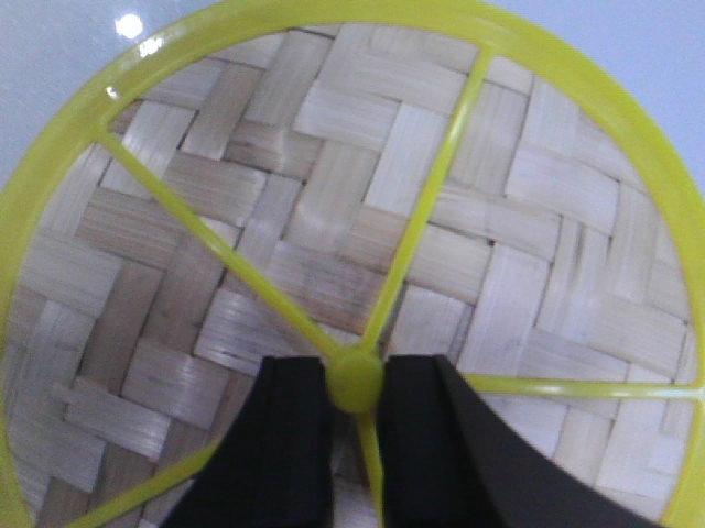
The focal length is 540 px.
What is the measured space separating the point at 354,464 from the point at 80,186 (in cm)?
10.4

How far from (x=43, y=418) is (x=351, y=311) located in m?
0.087

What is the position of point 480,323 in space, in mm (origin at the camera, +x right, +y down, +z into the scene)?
(34, 19, 142)

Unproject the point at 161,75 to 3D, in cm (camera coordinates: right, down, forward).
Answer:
(-5.2, -4.9, 15.3)

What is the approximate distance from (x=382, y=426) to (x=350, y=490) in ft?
0.101

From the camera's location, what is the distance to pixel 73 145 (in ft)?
0.496

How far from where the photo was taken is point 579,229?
5.94 inches

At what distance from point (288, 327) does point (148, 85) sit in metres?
0.079

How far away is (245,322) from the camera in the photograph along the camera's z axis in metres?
0.140

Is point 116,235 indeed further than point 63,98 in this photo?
No

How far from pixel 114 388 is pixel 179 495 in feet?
0.105

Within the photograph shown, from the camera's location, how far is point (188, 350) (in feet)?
0.464

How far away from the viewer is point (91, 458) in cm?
14.3

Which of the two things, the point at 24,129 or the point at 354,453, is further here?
the point at 24,129

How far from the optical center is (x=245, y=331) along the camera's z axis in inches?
5.50

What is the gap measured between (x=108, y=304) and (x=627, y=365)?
14.2 cm

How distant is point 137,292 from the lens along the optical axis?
0.144 meters

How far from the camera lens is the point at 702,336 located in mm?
158

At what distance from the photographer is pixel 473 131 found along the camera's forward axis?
0.148 metres

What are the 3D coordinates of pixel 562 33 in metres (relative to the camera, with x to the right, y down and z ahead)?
(0.070, -0.071, 0.179)
